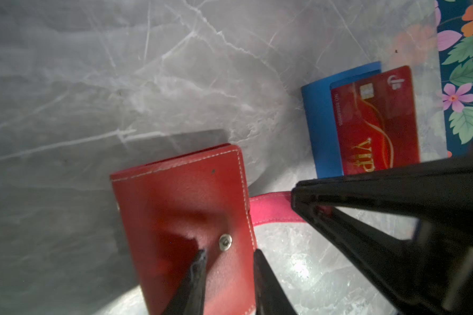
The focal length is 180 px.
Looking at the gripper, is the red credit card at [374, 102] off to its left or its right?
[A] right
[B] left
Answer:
A
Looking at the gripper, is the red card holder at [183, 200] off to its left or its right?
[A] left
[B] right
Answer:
A
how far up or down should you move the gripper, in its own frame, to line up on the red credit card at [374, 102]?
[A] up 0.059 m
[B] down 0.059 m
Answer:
A
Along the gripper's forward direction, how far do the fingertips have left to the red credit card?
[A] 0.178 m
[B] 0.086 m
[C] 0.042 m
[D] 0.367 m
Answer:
B
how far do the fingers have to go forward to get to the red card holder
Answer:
0.012 m
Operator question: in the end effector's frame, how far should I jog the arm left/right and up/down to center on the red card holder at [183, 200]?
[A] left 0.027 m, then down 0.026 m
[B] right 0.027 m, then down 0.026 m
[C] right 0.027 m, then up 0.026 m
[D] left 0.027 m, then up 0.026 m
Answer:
D
